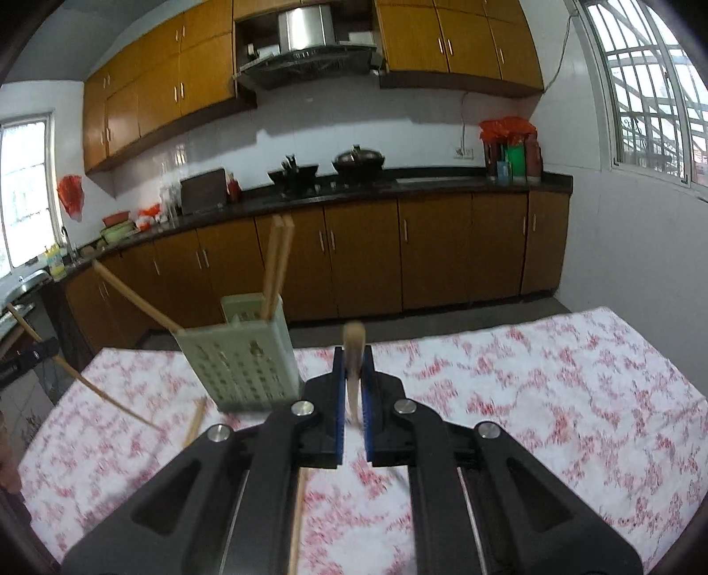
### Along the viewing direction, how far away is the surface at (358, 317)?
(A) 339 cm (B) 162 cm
B

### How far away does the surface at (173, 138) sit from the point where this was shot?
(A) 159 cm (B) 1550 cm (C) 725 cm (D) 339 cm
A

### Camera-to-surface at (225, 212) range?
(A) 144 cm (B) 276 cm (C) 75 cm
A

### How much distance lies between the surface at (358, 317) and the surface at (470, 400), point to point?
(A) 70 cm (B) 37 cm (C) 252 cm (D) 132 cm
D

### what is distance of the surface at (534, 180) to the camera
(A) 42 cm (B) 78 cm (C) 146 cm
C

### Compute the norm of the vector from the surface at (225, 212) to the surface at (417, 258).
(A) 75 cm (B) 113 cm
B

